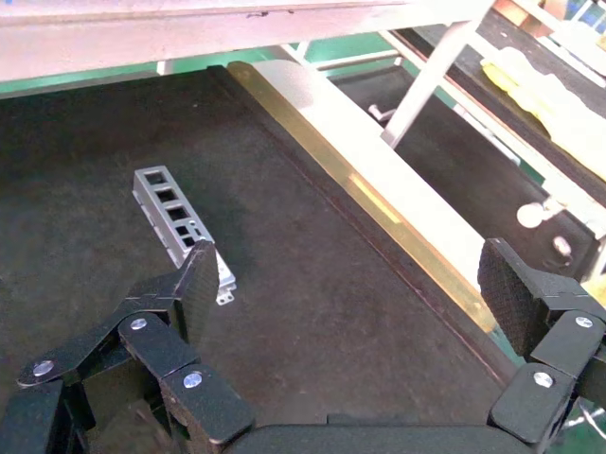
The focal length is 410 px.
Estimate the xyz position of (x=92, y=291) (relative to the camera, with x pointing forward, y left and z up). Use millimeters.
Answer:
(307, 154, -48)

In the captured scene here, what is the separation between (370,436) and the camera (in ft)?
0.222

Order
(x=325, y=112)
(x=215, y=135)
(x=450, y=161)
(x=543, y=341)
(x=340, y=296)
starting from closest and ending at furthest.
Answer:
1. (x=543, y=341)
2. (x=340, y=296)
3. (x=215, y=135)
4. (x=325, y=112)
5. (x=450, y=161)

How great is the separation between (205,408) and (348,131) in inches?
20.67

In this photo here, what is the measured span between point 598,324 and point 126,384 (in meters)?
0.119

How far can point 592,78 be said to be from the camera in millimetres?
1327

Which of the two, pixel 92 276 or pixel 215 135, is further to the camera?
pixel 215 135

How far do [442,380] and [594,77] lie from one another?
4.865ft

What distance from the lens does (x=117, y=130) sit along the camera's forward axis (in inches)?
16.14

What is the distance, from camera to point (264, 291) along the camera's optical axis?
35.7 centimetres

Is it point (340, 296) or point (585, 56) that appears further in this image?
point (585, 56)

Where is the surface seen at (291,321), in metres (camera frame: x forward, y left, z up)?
(0.349, 0.010, -0.080)

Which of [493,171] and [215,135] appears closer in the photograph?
[215,135]

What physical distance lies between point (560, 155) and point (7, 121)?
93.2cm

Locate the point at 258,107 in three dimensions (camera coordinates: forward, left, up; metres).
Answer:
(0.499, 0.053, 0.144)

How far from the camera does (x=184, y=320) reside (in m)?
0.122

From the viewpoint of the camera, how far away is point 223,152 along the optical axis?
0.443m

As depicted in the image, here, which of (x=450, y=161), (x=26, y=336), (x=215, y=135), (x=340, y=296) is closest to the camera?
(x=26, y=336)

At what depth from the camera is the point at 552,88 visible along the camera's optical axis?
87.7 cm

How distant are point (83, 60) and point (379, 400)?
31.5 centimetres

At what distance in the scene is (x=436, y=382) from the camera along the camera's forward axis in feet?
1.189

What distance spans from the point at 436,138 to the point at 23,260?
1.404 metres

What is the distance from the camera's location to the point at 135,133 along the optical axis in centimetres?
41.6
